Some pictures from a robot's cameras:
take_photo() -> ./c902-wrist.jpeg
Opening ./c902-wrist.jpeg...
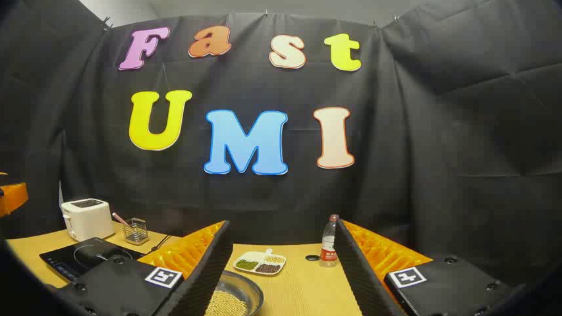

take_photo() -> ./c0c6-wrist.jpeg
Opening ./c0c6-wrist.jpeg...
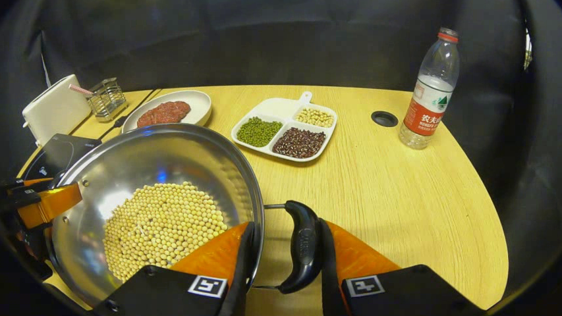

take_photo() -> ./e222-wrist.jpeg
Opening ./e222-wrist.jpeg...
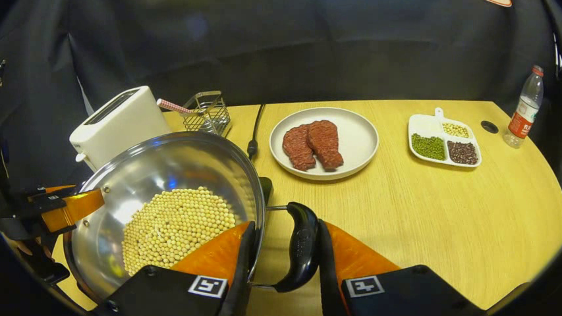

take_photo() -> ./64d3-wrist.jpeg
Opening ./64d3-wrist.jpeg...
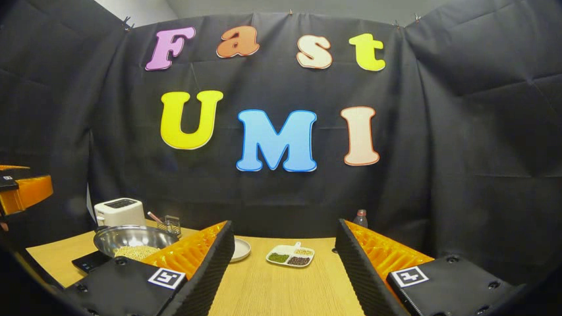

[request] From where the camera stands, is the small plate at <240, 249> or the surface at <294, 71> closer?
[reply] The small plate at <240, 249>
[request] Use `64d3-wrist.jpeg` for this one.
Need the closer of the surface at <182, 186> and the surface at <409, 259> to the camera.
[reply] The surface at <409, 259>
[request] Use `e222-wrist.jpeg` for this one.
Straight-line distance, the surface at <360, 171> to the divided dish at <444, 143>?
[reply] 19.9 cm
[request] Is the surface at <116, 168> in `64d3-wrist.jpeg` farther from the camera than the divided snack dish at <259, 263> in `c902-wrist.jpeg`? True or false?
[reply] True
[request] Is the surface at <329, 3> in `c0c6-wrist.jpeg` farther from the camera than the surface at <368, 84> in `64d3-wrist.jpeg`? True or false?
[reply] False
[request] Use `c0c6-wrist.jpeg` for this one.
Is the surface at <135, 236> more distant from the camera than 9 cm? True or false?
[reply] True
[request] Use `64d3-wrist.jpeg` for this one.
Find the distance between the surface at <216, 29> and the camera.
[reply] 102.2 cm
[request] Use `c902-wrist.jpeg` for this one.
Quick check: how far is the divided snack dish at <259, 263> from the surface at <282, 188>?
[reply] 37.5 cm
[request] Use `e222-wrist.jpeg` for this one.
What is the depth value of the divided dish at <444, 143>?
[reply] 33.7 cm
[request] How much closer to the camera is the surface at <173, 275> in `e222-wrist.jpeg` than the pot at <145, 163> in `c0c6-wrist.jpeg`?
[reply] 17.2 cm
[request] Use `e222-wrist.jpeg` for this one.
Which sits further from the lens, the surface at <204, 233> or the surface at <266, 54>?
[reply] The surface at <266, 54>
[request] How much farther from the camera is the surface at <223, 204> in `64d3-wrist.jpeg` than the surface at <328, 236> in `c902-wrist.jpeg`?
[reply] 30.5 cm
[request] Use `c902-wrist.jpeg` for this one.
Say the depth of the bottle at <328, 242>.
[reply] 64.1 cm
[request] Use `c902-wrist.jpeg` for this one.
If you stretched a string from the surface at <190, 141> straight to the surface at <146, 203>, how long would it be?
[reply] 42.3 cm
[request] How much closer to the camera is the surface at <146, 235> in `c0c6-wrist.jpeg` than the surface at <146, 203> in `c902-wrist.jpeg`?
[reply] 66.6 cm
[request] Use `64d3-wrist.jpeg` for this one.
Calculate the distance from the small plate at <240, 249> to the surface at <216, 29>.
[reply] 133.5 cm
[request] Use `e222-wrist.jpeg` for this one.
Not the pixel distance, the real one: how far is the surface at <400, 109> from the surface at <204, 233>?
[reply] 52.8 cm
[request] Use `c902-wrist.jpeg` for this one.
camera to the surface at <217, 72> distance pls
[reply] 95.2 cm
